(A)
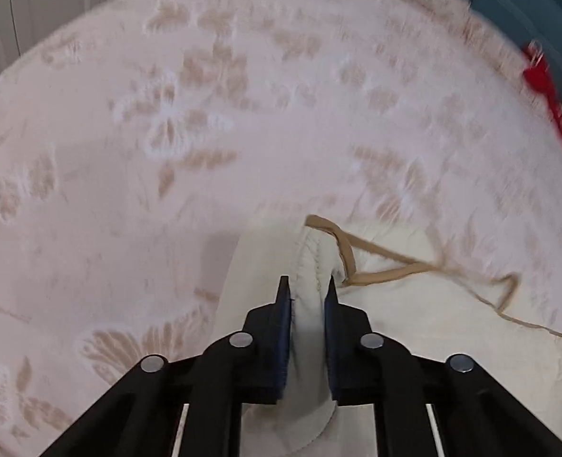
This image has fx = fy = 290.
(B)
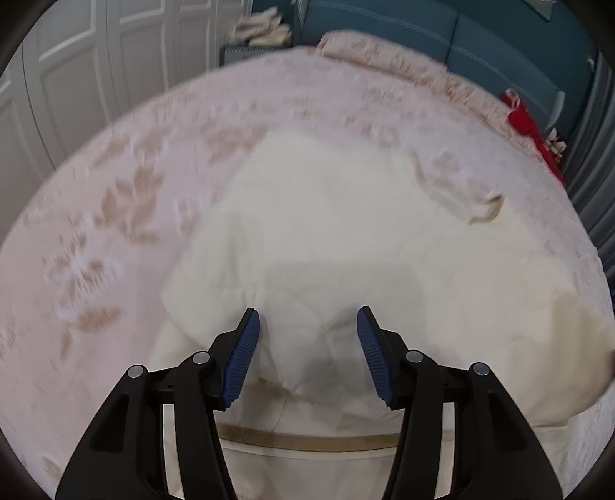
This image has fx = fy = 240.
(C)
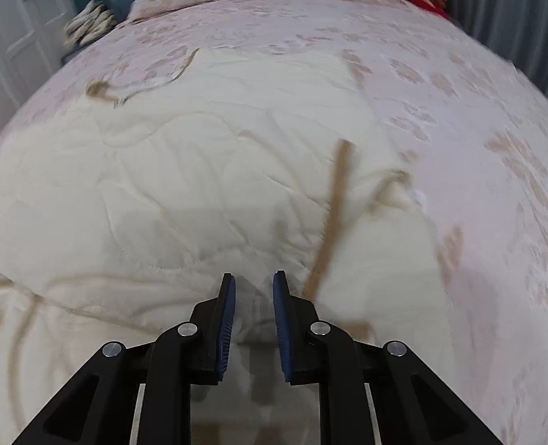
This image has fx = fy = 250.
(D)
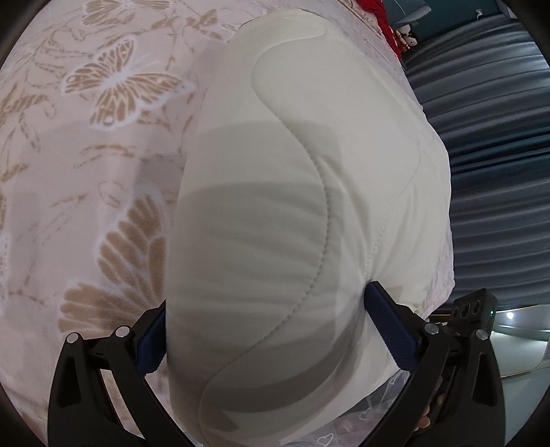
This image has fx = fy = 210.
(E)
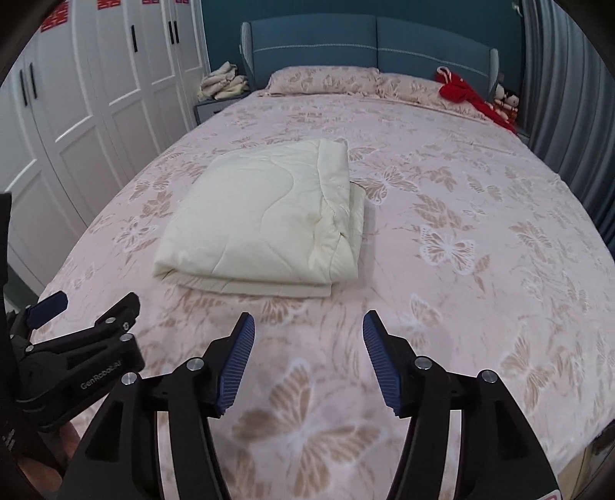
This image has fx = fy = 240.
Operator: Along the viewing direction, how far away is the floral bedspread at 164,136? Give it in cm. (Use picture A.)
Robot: 24.9
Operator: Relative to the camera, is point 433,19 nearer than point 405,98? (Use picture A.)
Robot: No
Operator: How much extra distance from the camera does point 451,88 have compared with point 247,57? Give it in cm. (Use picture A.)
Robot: 21.8
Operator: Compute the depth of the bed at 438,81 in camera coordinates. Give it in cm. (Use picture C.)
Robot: 27.8
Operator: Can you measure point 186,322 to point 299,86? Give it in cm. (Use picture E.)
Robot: 136.5
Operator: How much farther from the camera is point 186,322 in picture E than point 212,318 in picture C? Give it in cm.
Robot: 20.0
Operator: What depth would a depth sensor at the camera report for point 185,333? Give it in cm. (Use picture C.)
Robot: 7.2
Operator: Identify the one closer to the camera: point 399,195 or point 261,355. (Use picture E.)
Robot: point 261,355
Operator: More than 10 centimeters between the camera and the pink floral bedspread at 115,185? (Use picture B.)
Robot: Yes
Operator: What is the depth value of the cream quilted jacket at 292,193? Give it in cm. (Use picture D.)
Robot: 7.7
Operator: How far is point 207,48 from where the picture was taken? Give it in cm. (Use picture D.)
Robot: 15.0
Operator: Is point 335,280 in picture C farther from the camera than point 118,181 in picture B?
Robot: No
